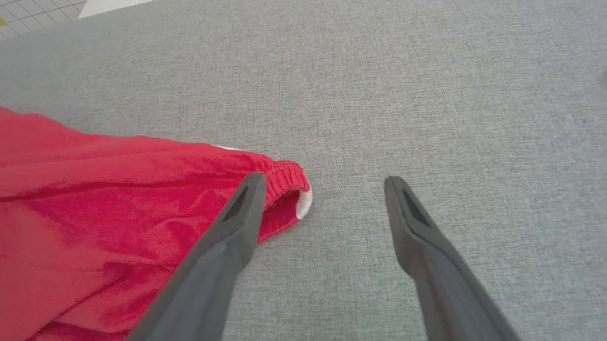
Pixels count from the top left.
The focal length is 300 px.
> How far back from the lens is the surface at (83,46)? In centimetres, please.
The depth is 30.6 cm.
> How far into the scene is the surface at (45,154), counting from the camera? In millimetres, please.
About 214 mm from the camera.
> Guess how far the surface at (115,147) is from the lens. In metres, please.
That's 0.208 m.
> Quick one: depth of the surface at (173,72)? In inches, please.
The surface at (173,72) sits about 10.0 in away.
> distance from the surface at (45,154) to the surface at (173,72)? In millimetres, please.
Looks like 109 mm.
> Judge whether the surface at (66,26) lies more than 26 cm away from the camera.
yes
